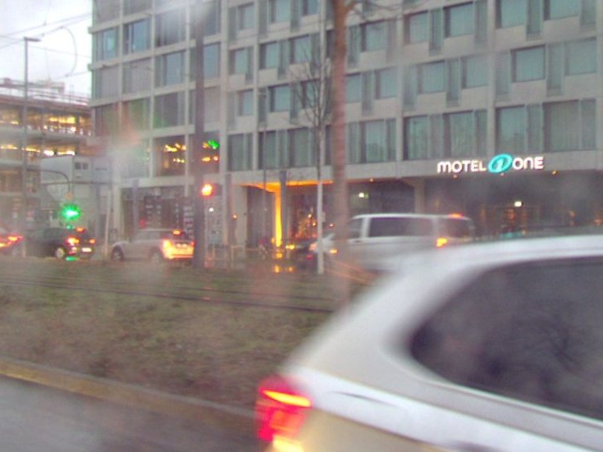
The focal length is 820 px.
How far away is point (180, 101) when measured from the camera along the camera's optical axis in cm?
6162

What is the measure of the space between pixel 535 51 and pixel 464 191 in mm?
8637

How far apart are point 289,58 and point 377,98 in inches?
301

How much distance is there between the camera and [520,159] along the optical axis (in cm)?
4022

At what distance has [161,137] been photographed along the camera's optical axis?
63039 millimetres

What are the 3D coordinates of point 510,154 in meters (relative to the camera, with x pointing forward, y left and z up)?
(41.10, -10.62, 3.53)

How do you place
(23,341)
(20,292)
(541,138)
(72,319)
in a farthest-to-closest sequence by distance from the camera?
(541,138) → (20,292) → (72,319) → (23,341)

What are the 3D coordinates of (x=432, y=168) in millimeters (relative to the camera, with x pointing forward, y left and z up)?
(43684, -7085, 2998)

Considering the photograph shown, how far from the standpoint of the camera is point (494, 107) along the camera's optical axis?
41337 mm

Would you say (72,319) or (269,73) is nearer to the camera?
(72,319)

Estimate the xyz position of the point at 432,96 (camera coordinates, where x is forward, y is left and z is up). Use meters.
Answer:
(43.88, -7.12, 6.81)

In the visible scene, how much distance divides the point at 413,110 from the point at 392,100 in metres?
1.76

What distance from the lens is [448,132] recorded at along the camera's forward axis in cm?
4354

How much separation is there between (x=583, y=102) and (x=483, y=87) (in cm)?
571

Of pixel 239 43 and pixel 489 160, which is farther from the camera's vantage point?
pixel 239 43

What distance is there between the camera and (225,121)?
5510 cm

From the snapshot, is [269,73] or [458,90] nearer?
[458,90]

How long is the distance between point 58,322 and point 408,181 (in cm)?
3585

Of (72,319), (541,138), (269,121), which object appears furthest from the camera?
(269,121)

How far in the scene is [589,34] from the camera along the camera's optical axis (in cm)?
3789

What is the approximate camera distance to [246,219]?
5651cm

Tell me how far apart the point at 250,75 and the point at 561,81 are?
21.9m

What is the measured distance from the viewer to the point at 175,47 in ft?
204
